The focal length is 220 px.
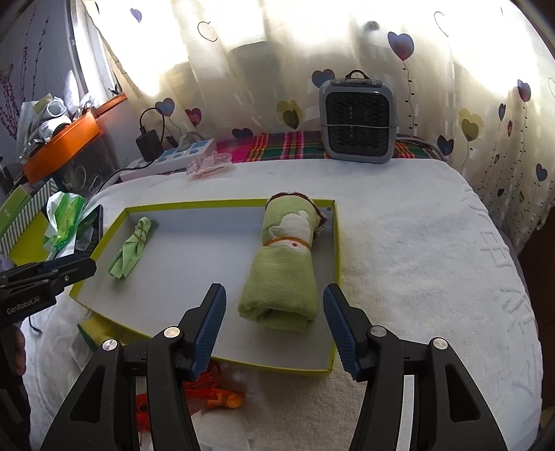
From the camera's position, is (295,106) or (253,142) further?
(253,142)

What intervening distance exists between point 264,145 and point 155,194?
237 millimetres

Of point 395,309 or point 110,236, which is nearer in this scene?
point 395,309

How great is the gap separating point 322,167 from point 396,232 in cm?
16.4

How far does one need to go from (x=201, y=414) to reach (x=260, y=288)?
9.8 centimetres

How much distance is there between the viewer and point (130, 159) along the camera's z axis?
543 mm

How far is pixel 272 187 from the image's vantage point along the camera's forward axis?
0.986ft

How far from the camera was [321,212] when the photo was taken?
0.20 meters

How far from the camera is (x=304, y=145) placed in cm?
40.8

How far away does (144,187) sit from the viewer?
0.38 meters

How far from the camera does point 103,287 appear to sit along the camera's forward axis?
20.2 centimetres

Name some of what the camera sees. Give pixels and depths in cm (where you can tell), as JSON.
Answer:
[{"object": "thick rolled green towel", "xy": [285, 276], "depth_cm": 13.8}, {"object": "shallow green-rimmed tray", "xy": [334, 243]}]

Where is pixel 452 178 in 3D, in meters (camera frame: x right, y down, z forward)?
(0.264, -0.073, 0.252)

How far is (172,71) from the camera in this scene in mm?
369

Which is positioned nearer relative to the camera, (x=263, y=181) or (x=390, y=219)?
(x=390, y=219)

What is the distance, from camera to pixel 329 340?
14.1 centimetres

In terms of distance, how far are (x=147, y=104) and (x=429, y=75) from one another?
1.979 ft

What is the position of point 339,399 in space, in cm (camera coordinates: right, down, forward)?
(4.3, 11.6, 11.0)
